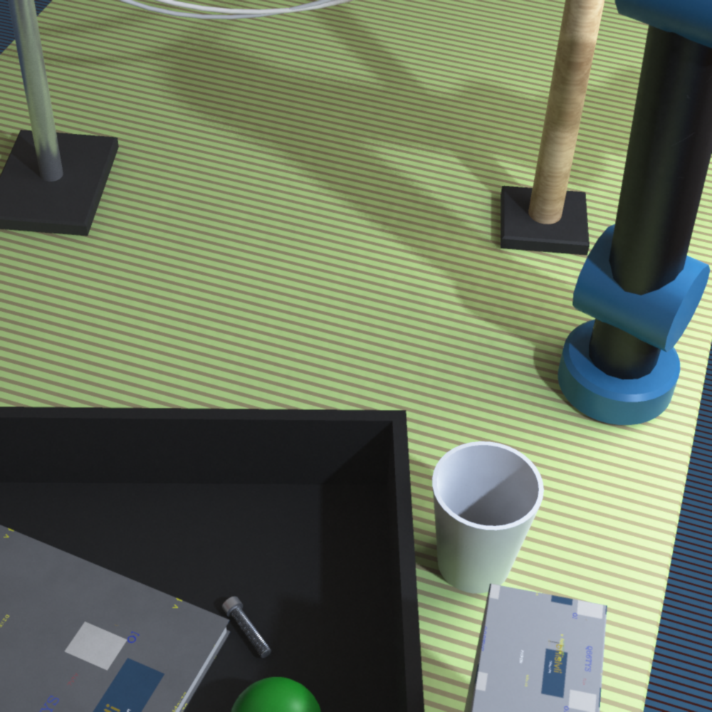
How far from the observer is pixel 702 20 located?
0.683 m

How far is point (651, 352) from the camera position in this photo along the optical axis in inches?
37.05

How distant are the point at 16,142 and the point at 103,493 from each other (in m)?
0.419

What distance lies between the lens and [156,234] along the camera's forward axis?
1.105m

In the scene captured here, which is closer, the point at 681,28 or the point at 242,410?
the point at 681,28

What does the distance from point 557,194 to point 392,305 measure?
0.177m

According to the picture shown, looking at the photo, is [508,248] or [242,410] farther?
[508,248]

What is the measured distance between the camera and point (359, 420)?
2.841 ft

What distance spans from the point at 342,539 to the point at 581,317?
0.305m

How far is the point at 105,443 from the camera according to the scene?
0.879 m

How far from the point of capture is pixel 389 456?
0.895 metres

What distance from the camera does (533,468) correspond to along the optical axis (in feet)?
2.703

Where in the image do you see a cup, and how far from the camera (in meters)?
(483, 499), 0.868 meters

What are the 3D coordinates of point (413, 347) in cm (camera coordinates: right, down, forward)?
(4.7, -0.7, 102.0)

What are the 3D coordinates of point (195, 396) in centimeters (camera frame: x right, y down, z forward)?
(-12.5, 3.1, 97.6)

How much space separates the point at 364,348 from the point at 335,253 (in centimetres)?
11.7

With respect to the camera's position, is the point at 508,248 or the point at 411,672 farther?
the point at 508,248

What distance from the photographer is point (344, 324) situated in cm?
103.6
